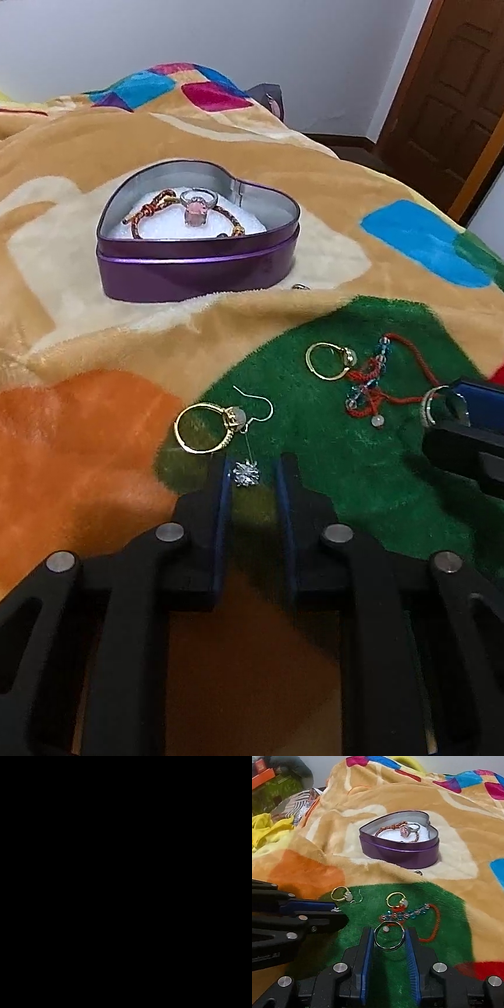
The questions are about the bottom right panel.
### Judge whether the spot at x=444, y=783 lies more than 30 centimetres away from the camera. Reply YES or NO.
YES

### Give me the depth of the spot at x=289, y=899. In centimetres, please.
15.2

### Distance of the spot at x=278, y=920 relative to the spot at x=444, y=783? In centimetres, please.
75.7

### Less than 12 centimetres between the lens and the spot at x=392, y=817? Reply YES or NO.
NO

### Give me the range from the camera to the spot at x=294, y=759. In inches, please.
50.7

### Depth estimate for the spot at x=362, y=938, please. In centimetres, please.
10.5

